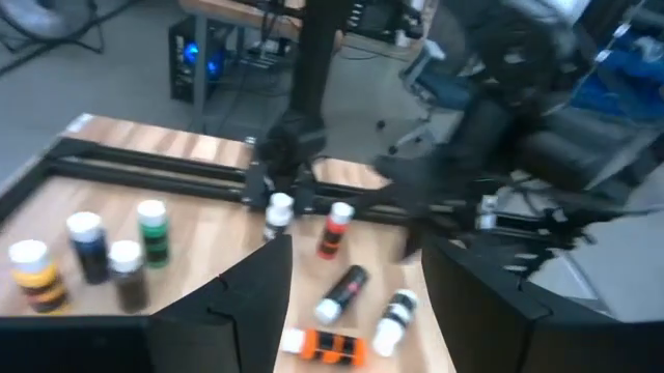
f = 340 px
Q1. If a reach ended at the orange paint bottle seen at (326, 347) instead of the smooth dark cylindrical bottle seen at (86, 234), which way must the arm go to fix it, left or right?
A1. Left.

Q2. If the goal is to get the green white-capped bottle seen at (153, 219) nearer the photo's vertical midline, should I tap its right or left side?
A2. Left.

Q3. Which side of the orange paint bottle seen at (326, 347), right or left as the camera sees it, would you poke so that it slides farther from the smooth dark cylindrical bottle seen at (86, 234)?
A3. Left.

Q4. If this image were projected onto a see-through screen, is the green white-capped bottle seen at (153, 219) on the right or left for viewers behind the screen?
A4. Right.

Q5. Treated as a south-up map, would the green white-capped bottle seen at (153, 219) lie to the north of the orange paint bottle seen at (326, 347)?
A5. No.

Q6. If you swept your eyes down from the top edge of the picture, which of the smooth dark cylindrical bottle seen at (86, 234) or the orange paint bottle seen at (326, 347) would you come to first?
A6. The smooth dark cylindrical bottle.

